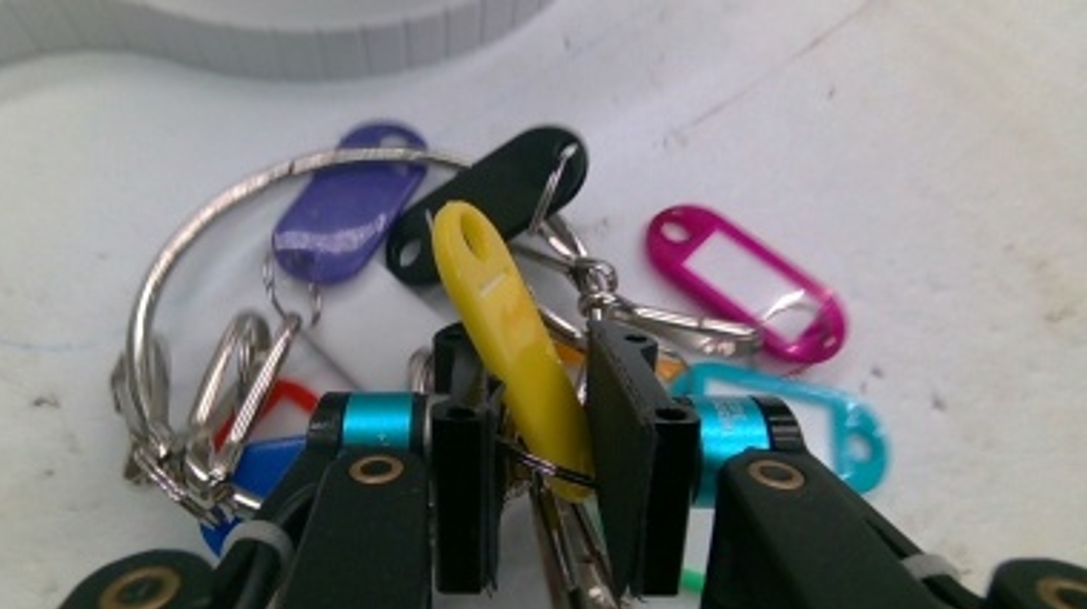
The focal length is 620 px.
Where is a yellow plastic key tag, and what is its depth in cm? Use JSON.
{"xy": [559, 424], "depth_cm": 9.2}
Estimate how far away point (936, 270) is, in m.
0.144
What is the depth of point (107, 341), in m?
0.128
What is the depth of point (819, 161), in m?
0.153
